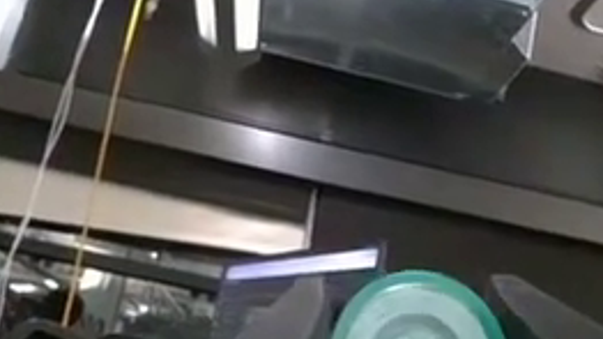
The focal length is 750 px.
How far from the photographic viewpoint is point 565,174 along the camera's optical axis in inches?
135.95

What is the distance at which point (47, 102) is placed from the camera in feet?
11.43

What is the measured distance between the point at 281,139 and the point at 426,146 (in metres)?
0.68

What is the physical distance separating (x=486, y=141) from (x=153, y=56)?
1621mm

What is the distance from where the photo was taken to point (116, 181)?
11.445 ft

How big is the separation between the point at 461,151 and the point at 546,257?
0.63m

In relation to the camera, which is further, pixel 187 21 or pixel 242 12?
pixel 187 21

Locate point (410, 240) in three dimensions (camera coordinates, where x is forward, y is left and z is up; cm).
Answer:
(339.0, -50.7, -32.6)

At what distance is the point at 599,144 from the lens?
137.55 inches

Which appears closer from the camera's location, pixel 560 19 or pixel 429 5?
pixel 429 5

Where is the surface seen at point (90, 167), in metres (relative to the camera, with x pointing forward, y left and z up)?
(3.498, 0.964, 0.011)

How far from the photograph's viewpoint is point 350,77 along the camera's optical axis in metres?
3.55

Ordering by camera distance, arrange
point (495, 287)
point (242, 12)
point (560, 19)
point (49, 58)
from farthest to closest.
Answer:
point (49, 58)
point (560, 19)
point (242, 12)
point (495, 287)

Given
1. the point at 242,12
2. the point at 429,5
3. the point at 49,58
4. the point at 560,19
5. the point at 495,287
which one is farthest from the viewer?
the point at 49,58

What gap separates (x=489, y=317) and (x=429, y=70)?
3121mm

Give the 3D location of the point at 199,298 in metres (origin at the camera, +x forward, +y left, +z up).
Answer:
(3.412, 0.458, -0.585)

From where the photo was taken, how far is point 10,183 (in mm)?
3491

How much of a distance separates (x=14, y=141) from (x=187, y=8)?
1016mm

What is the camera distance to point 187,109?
3.48 metres

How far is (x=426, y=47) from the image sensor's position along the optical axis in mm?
2971

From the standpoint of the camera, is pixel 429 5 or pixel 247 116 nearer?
pixel 429 5

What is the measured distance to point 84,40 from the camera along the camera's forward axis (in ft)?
11.61

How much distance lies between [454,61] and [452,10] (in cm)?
36.3
